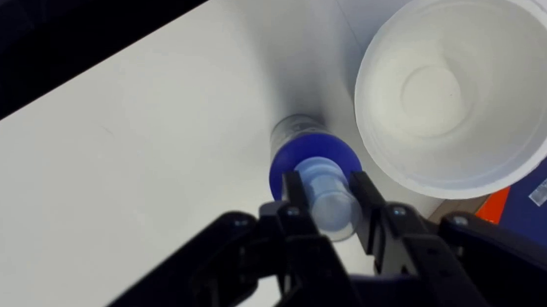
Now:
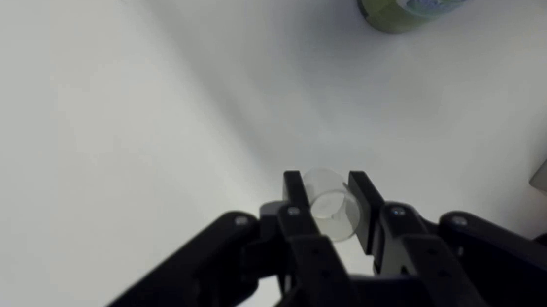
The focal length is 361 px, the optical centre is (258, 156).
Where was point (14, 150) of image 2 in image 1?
[24, 222]
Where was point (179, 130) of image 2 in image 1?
[143, 217]
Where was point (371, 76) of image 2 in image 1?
hidden
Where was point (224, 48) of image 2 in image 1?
[178, 167]
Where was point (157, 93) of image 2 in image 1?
[129, 192]
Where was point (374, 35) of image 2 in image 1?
hidden
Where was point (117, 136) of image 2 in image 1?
[99, 218]
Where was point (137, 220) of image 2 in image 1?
[109, 276]
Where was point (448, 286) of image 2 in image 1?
on the gripper
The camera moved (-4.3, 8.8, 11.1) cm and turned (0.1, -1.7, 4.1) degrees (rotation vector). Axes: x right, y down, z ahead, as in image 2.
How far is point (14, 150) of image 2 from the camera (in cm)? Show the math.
Same point in image 1: (24, 222)
Lens distortion: small
With the camera's turn undone = (24, 222) rotated by (-0.1, 1.7, -4.1) degrees = (44, 237)
Disparity in y = 237 - 150 = 87 px
Pixels from centre = 237 - 156 = 81 px
Depth = (focal length · move down - pixels from centre · move ahead) / disparity = (361 · 8.8 - 81 · 11.1) / 87 = (3176.8 - 899.1) / 87 = 2277.7 / 87 = 26.2 cm
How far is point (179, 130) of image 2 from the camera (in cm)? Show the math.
Same point in image 1: (143, 217)
Lens distortion: small
With the camera's turn undone = (143, 217) rotated by (-0.1, 1.7, -4.1) degrees = (159, 225)
Disparity in y = 225 - 130 = 95 px
Pixels from centre = 225 - 156 = 69 px
Depth = (focal length · move down - pixels from centre · move ahead) / disparity = (361 · 8.8 - 69 · 11.1) / 95 = (3176.8 - 765.9) / 95 = 2410.9 / 95 = 25.4 cm
